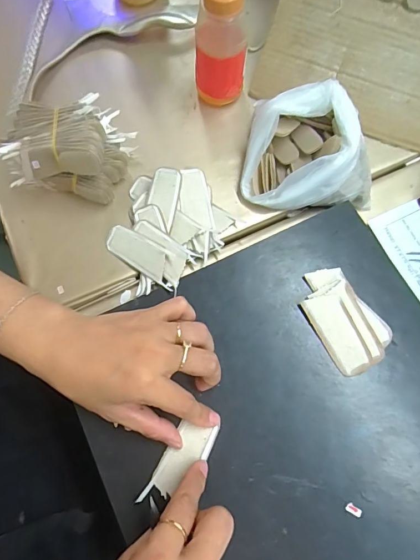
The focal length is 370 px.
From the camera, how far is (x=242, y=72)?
0.379 metres

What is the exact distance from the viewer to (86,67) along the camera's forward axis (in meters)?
0.440

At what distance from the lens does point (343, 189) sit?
360mm

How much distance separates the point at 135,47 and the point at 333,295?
14.36 inches

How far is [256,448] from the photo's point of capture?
297 mm

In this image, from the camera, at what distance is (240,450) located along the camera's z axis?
29.6 centimetres

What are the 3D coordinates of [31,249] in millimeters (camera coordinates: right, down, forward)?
(-175, -30, 367)

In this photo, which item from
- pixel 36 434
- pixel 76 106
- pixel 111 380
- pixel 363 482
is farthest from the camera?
pixel 36 434

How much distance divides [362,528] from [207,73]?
422 millimetres

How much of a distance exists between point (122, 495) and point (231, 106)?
0.389m

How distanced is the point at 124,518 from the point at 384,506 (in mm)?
195

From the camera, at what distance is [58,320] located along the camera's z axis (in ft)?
0.909

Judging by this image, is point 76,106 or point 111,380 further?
point 76,106

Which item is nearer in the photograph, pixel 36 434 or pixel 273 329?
pixel 273 329

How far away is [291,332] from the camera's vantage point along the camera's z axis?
0.323m

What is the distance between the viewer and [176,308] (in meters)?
0.293

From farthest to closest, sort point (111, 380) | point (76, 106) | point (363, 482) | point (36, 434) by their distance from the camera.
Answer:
1. point (36, 434)
2. point (76, 106)
3. point (363, 482)
4. point (111, 380)

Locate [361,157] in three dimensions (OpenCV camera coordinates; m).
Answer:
(0.144, -0.116, 0.356)

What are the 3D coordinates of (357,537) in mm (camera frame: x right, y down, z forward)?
(109, 190, 277)

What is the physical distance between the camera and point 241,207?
38.1 cm

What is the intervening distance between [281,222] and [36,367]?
0.259m

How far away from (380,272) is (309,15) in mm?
277

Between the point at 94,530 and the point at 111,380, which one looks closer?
the point at 111,380
